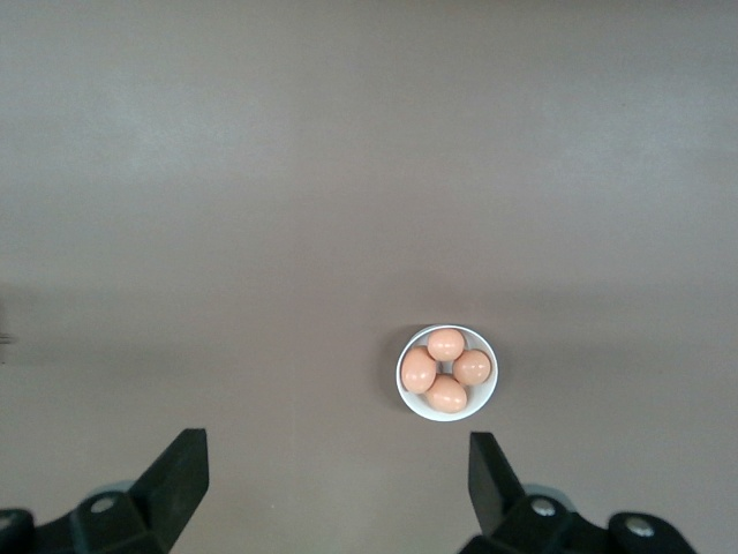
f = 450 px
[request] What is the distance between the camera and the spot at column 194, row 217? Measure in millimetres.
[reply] Approximately 527 mm.
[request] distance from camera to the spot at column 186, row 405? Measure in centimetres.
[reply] Approximately 57.0 cm.
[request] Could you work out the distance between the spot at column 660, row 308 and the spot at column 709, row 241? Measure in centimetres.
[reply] 9.9 cm or so.
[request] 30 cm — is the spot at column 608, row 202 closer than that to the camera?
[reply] no
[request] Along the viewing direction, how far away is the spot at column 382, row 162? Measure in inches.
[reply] Approximately 20.4 in.
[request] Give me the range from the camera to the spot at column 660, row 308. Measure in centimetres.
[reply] Maybe 55.8 cm.
